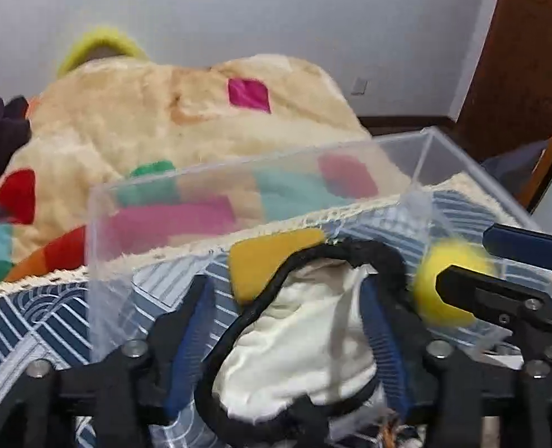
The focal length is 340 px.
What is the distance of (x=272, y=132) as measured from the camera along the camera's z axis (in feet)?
1.83

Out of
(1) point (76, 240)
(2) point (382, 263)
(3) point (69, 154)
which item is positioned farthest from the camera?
(3) point (69, 154)

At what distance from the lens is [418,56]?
1.69 m

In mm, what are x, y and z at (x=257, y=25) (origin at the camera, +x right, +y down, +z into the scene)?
(-86, -836, 1282)

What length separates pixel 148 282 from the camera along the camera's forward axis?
223mm

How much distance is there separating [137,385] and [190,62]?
1.45 meters

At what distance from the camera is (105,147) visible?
1.637 ft

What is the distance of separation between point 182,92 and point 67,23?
88.9 cm

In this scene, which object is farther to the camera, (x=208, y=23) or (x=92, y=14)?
(x=208, y=23)

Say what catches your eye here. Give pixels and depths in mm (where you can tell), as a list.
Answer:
- yellow sponge [272,260]: 200 mm
- fuzzy yellow ball [433,268]
- clear plastic box [233,182]

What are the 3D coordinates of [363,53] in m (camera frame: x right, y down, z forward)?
(0.446, -0.869, 1.565)

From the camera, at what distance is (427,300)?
0.520 feet

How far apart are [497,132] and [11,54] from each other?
2.58m

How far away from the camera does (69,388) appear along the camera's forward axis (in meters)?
0.07

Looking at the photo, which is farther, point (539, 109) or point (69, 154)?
point (539, 109)

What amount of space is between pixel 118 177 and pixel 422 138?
42.3 cm

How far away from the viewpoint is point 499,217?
0.20 metres

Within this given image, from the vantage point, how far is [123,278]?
195 millimetres
